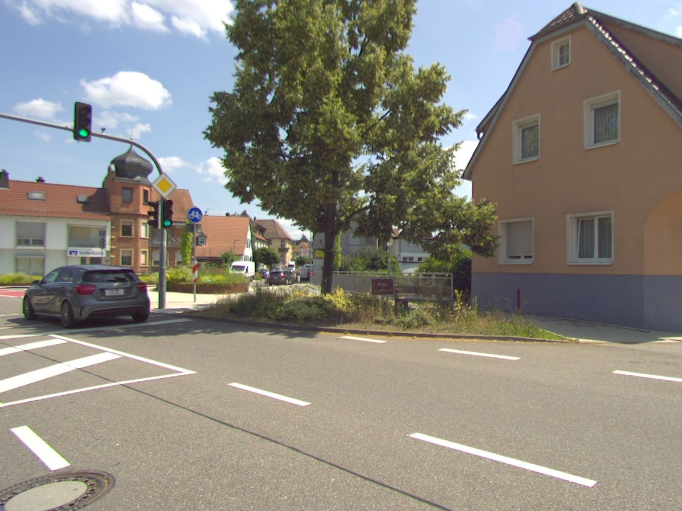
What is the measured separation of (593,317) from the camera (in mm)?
13936

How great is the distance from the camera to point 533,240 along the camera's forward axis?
15.7 m

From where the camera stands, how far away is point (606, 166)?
13637 mm

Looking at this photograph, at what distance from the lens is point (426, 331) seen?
1104 cm

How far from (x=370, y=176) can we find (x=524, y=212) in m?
5.65

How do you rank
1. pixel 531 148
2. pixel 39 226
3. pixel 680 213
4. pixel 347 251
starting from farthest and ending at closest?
pixel 347 251
pixel 39 226
pixel 531 148
pixel 680 213

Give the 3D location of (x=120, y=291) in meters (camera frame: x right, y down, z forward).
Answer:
(-4.80, 0.77, 11.66)

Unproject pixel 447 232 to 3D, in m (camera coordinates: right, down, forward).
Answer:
(2.80, -0.58, 13.06)

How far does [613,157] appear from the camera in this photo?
13.4 m

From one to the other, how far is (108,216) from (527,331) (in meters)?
48.8

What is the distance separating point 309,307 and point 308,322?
0.52m

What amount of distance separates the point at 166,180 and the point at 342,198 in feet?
22.7

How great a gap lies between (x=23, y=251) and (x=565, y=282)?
48590 millimetres

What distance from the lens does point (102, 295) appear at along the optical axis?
11394 millimetres

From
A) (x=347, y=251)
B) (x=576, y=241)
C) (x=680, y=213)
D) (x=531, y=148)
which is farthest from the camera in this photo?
(x=347, y=251)

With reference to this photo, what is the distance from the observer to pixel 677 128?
473 inches

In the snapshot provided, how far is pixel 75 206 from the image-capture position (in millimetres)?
51266

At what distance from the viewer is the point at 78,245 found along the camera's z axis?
5032cm

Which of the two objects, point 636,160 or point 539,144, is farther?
point 539,144

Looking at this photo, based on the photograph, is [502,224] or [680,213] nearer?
[680,213]

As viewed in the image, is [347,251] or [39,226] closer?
[39,226]

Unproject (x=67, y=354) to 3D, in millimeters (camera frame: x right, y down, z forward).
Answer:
(-4426, 1566, 8729)

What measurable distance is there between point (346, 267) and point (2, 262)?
31.4m
